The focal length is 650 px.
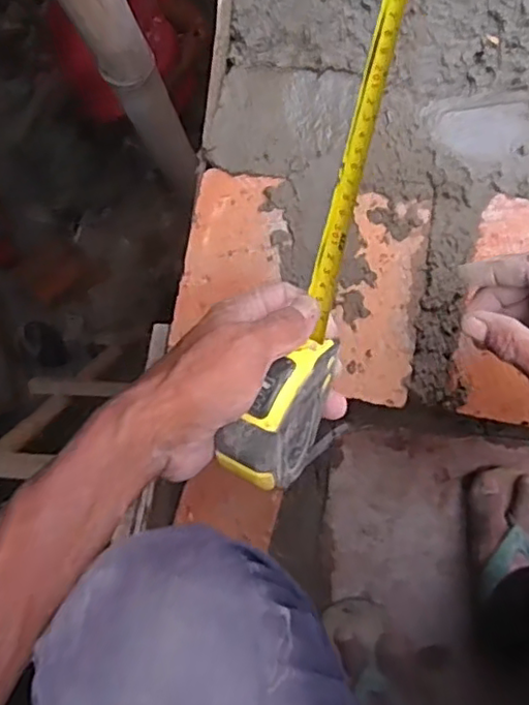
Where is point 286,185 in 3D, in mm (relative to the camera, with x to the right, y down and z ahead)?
(19, -150, 558)

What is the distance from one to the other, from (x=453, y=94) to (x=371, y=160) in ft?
0.312

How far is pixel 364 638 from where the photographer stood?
2.233ft

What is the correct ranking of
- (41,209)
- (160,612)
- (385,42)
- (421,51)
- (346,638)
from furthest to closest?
(41,209) > (346,638) > (421,51) > (385,42) > (160,612)

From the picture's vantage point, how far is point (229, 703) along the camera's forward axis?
286mm

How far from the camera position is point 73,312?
108.44 inches

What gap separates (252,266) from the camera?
22.28 inches

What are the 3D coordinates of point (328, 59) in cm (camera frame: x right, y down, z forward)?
(5.5, -25.9, 53.3)

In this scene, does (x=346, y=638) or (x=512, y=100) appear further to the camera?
(x=346, y=638)

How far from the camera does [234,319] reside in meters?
0.385

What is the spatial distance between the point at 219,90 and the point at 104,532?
0.378 m

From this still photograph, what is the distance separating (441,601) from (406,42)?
0.544 metres

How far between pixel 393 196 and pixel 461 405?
0.613 ft

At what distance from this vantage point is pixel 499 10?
49.9 centimetres

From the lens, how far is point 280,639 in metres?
0.304

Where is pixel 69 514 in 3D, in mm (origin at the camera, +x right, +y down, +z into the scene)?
(-93, 74, 336)

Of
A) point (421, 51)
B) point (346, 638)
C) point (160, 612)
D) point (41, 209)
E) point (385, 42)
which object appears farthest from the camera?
point (41, 209)

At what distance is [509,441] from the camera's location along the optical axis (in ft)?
2.239

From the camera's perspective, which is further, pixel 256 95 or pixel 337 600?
pixel 337 600

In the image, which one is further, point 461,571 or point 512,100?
point 461,571

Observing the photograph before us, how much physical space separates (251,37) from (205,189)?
0.471 feet

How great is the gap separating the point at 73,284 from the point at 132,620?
8.562 feet

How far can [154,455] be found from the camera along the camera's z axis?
36.6 cm
